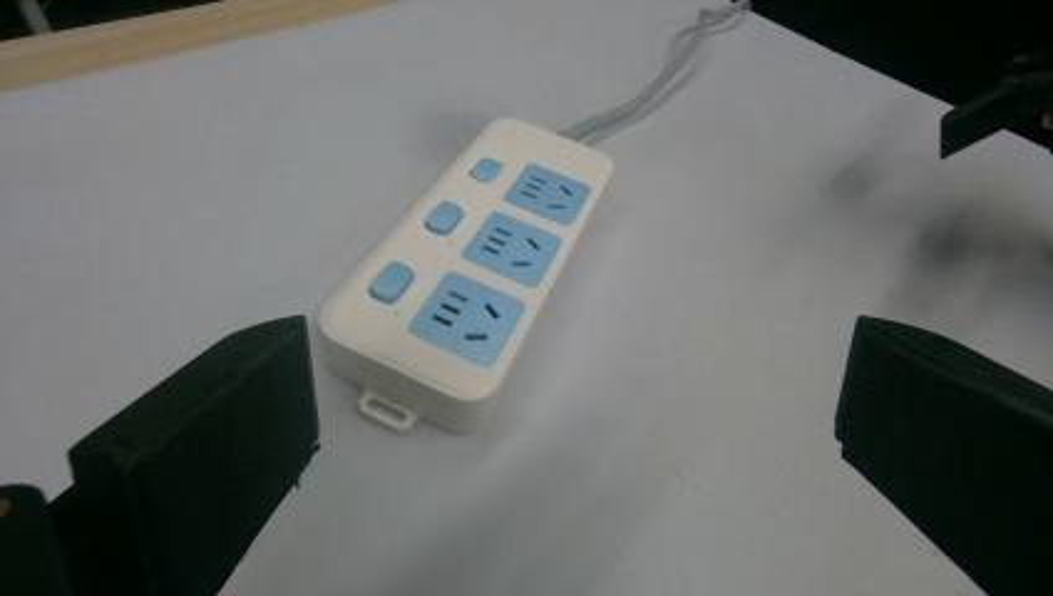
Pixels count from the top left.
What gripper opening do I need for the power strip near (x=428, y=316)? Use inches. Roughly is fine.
~3 inches.

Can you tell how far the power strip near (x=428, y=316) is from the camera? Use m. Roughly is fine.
~0.20 meters.

